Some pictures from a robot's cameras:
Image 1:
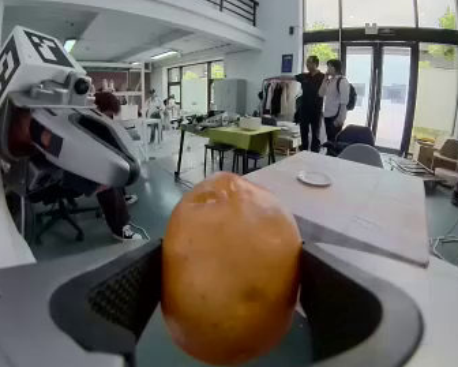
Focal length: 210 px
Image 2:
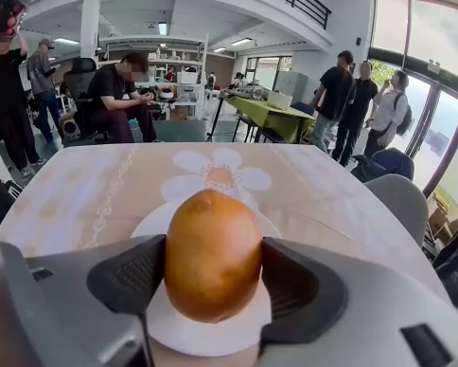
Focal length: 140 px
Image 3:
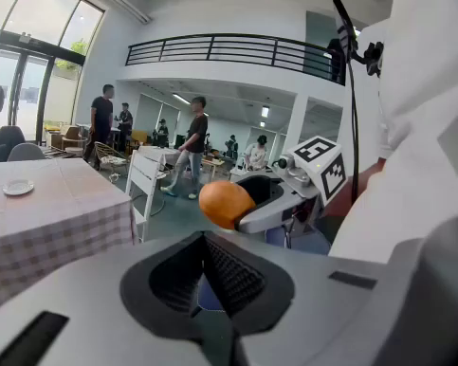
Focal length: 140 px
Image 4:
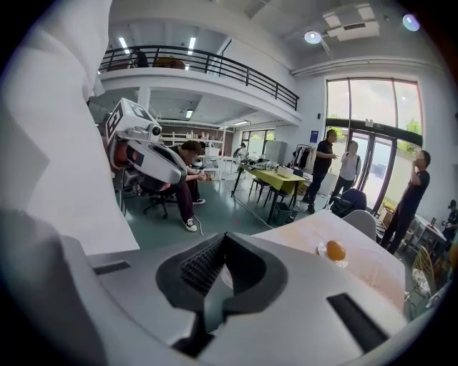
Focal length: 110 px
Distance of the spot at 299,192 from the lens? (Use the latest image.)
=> 3.06 m
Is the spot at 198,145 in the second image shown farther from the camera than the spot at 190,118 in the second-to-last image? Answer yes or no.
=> No
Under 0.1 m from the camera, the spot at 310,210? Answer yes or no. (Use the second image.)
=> No
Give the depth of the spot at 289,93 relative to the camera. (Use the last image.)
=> 3.32 m
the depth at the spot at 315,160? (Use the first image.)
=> 1.08 m
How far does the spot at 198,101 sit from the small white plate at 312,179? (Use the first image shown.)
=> 6.08 m
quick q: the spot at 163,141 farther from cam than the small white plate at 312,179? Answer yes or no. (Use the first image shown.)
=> Yes
